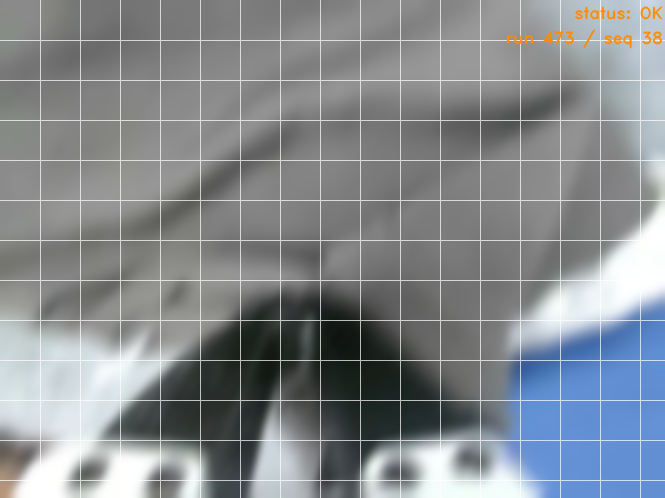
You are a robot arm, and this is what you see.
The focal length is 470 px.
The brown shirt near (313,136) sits 12.7 centimeters from the camera.
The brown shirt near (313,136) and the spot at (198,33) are 3.9 centimeters apart.
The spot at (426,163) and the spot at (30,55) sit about 11.1 centimeters from each other.
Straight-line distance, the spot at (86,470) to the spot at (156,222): 8.6 centimeters.
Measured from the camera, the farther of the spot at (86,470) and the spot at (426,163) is the spot at (426,163).
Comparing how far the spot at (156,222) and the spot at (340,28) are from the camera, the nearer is the spot at (340,28).
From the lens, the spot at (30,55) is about 12.8 centimeters away.
